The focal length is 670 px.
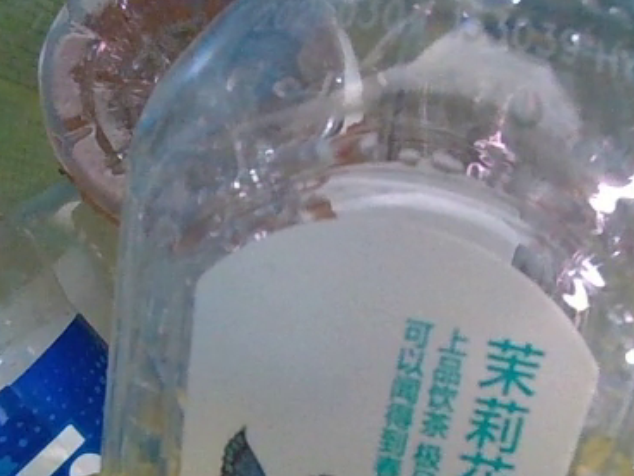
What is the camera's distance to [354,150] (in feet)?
0.20

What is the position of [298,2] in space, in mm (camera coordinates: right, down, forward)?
(-2, -25, 73)

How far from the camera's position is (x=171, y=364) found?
61 millimetres

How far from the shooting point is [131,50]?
0.12 metres

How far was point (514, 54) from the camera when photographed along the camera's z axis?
6.4cm

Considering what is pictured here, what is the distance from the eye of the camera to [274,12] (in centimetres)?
7.3

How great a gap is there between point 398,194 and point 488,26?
0.068ft

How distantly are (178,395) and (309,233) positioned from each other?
1.9 centimetres

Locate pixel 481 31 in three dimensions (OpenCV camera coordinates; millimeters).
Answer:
(16, -20, 66)

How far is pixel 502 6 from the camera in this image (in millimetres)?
66

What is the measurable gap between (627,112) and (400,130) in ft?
0.07

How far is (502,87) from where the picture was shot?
0.207 feet

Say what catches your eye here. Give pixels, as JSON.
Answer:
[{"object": "clear butterfly bottle", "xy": [426, 183]}]

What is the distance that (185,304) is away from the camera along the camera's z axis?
0.199 feet
